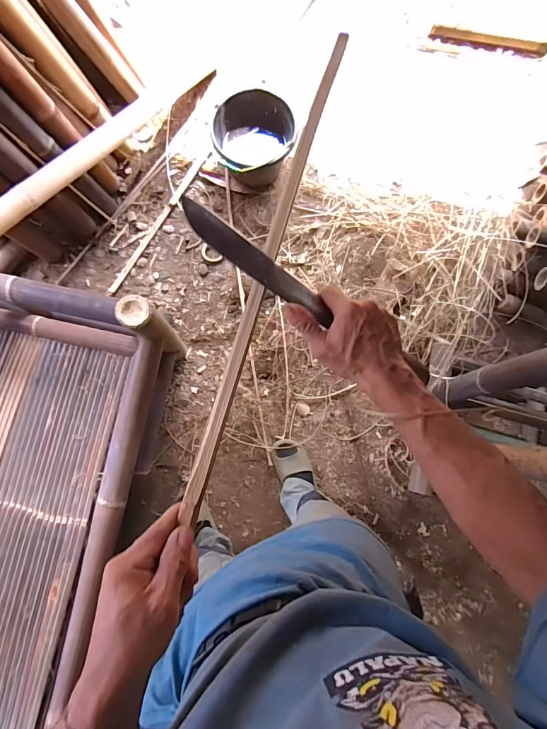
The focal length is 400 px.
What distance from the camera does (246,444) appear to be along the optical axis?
4.418 feet

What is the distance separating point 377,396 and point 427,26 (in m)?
1.784

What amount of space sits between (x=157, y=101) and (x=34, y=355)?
1.026 meters

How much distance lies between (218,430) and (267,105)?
1.286m

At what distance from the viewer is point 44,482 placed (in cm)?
99.8

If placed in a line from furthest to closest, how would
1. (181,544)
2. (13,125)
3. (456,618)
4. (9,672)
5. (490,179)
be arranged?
(490,179), (456,618), (13,125), (9,672), (181,544)

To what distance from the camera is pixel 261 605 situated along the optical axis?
0.412 meters

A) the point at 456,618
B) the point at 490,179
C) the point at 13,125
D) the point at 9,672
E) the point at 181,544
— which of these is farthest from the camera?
the point at 490,179

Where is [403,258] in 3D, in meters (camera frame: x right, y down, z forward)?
(0.461, -0.376, 1.421)

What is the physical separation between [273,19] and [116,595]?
6.391ft

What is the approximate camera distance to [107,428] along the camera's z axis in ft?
3.382

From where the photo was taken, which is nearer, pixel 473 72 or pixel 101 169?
pixel 101 169

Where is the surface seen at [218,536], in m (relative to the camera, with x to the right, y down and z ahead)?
(-0.168, 0.521, 1.217)

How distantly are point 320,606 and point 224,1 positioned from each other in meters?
2.032

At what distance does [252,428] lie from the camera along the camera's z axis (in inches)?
53.09

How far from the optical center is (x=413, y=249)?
1.410m

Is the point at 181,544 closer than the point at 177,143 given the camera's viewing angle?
Yes

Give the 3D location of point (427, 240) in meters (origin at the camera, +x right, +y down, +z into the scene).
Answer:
(0.537, -0.432, 1.399)

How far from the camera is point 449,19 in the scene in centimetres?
150.1

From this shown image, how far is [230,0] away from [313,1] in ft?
1.052

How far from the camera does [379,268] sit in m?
1.412

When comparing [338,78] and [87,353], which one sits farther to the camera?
[338,78]

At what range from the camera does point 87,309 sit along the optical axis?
37.79 inches
